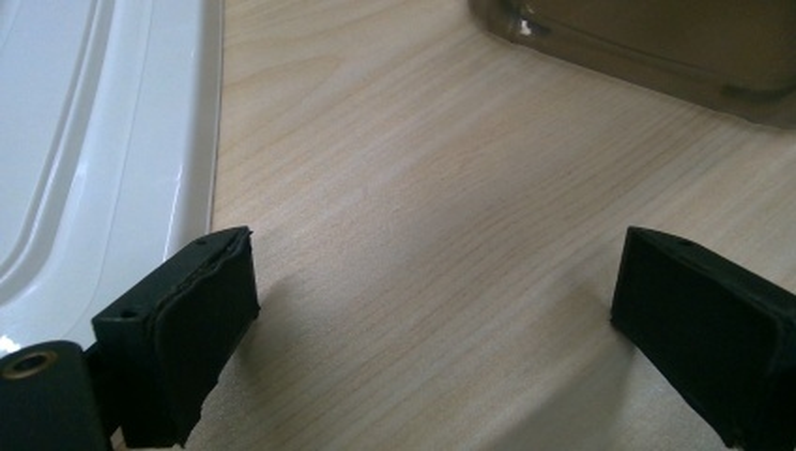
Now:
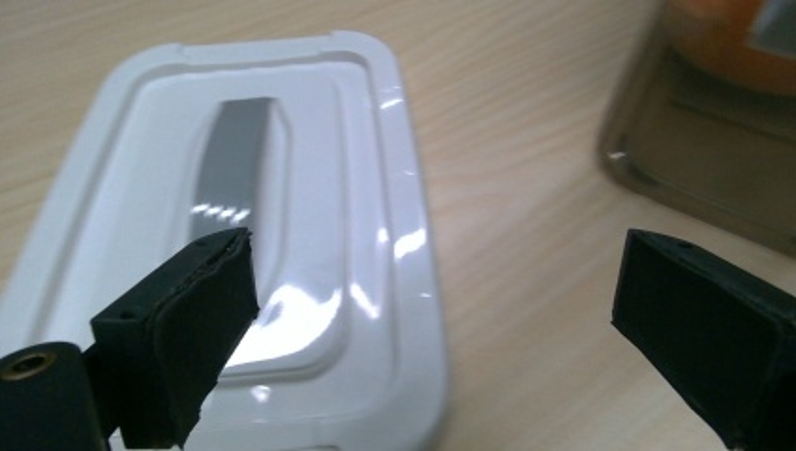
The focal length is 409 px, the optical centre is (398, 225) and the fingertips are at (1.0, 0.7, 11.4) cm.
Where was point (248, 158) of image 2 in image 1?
out of view
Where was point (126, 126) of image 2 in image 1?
out of view
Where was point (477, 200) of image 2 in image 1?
[295, 67]
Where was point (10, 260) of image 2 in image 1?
out of view
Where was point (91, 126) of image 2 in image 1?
out of view
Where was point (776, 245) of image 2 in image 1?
[698, 98]
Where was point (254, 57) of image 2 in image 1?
out of view
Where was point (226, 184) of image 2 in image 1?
out of view
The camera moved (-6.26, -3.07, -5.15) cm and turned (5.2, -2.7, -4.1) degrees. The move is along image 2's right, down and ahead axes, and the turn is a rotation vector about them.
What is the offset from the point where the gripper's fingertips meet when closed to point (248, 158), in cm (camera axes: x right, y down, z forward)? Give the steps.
Match in image 1: out of view, so can't triangulate
Depth ≈ 19.1 cm
Right of the camera = (x - centre x) × depth / focal length = (248 - 398) × 19.1 / 409 = -7.0 cm
Down from the camera = (y - centre y) × depth / focal length = (158 - 225) × 19.1 / 409 = -3.1 cm
From the fingertips = (right, down, depth) - fingertips = (-7.0, -3.1, 19.1) - (1.0, 0.7, 11.4) = (-8.0, -3.8, 7.7) cm
Between the fingers? no
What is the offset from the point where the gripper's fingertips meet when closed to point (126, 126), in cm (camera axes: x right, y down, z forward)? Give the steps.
Match in image 1: out of view, so can't triangulate
Depth ≈ 22.0 cm
Right of the camera ≈ -14.8 cm
Down from the camera ≈ -5.4 cm
From the fingertips = (right, down, depth) - fingertips = (-14.8, -5.4, 22.0) - (1.0, 0.7, 11.4) = (-15.8, -6.1, 10.6) cm
Between the fingers? no
